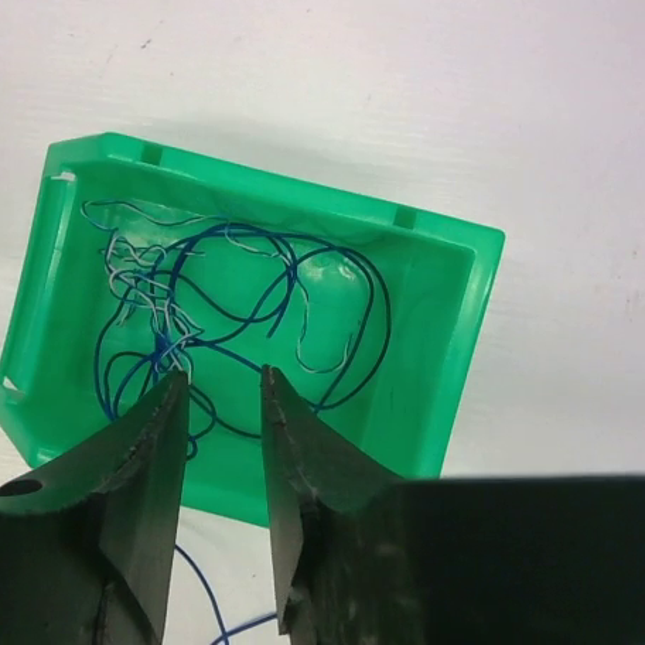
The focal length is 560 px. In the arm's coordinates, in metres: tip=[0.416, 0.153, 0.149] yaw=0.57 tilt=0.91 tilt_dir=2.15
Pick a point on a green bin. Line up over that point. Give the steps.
Green bin: at (453, 362)
Where the gripper would land: (238, 359)
Error right in the image ≈ 0.077 m
Error up in the image ≈ 0.002 m
Image right, in the arm's axes = (cos(yaw), sin(yaw)) = (cos(0.57), sin(0.57)) = (0.842, 0.540)
Image up, in the arm's axes = (-sin(yaw), cos(yaw)) = (-0.540, 0.842)
Move = error right × image right + error up × image up = 0.077 × (0.842, 0.540) + 0.002 × (-0.540, 0.842) = (0.064, 0.043) m
Goal = tip + move = (0.416, 0.153) + (0.064, 0.043) = (0.480, 0.196) m
Length of the move = √(0.064² + 0.043²) = 0.077 m
Lined up before moving (within 0.02 m)? 0.077 ≥ 0.02, so no
